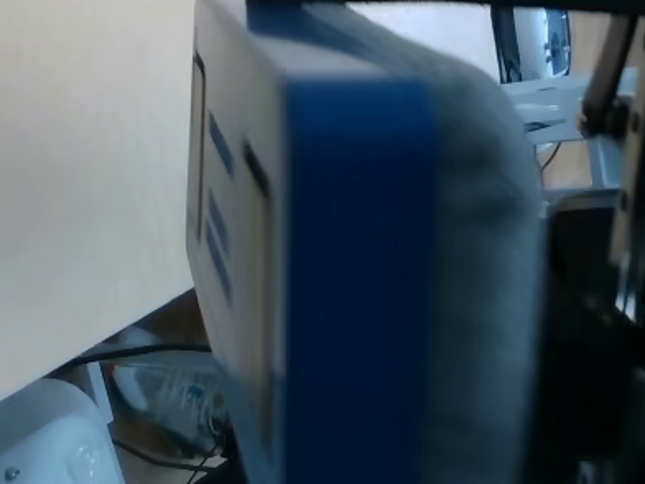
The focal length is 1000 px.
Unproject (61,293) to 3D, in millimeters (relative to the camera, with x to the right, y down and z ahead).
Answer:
(-121, 24, 463)

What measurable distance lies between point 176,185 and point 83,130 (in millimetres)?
69

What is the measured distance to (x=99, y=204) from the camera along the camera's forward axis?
48.3 centimetres

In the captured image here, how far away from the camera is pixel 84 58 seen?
1.563ft

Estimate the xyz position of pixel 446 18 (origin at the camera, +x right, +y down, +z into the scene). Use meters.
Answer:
(0.097, -0.174, 0.786)

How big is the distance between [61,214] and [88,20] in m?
0.10

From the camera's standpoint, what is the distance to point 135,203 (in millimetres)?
504

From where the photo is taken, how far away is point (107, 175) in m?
0.49

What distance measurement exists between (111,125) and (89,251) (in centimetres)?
6.3

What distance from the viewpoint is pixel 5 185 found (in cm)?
43.8

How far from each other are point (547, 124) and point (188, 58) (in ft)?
2.63

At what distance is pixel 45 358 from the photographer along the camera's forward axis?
45.5 cm

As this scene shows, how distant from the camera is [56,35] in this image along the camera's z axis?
0.46 meters

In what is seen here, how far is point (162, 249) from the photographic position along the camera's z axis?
0.52 meters

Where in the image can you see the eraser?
(352, 323)
